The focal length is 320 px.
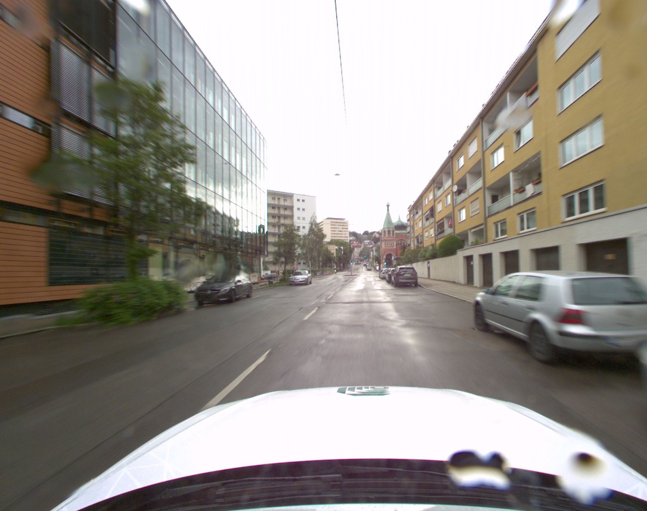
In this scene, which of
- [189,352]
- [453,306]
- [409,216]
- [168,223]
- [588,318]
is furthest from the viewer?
[409,216]

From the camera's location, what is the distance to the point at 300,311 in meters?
11.7

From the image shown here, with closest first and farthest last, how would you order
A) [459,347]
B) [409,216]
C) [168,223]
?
[459,347]
[168,223]
[409,216]

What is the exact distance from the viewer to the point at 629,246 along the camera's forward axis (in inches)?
311

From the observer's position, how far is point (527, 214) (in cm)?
2073

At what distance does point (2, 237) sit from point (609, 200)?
22247 millimetres

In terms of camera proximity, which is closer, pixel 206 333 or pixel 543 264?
pixel 206 333

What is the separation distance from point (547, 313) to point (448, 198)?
3626 cm

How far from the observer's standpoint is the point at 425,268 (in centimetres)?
3624

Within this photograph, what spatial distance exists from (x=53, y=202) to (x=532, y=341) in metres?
16.1

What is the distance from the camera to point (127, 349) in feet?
23.6

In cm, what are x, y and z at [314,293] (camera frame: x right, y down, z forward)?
(-43, 237, 1970)

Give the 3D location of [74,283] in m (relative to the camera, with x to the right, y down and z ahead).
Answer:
(-9.77, 1.14, 13.79)

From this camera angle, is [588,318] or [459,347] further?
[459,347]

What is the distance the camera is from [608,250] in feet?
29.6

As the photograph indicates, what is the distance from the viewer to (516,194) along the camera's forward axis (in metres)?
20.6

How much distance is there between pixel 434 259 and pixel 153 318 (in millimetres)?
26537

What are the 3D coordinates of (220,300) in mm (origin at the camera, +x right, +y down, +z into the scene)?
(-4734, 2126, 15484)

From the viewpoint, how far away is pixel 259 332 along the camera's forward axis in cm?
825

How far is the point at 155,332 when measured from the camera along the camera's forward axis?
902cm

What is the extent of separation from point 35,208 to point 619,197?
22016 millimetres

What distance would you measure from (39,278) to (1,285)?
4.07 feet

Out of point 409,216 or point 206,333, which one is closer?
point 206,333
